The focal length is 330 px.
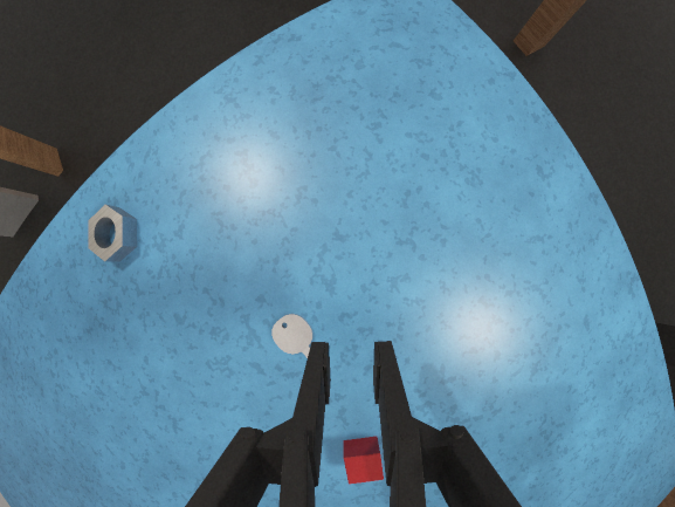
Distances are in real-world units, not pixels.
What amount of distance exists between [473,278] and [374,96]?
0.15 meters

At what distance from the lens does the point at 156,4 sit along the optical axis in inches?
47.68

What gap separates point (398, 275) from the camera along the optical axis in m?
0.22

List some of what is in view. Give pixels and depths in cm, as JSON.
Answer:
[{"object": "key", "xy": [293, 334], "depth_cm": 22.0}, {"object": "nut", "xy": [103, 233], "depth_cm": 22.0}, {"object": "cube", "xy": [363, 460], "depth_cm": 19.6}]

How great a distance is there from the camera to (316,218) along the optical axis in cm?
22.5

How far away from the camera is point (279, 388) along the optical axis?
0.22 m

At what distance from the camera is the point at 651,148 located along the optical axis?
1.14 m

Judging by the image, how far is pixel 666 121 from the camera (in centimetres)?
113.4

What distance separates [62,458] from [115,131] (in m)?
1.45

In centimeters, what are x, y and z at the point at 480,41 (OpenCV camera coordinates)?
(12.4, -18.4, 22.4)

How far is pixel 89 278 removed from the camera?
229 millimetres

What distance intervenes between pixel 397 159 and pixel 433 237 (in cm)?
6.1

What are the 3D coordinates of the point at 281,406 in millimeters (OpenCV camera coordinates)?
(-42, 114, 224)

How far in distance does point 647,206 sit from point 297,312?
6.180 ft

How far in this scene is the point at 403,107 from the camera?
22.5 centimetres
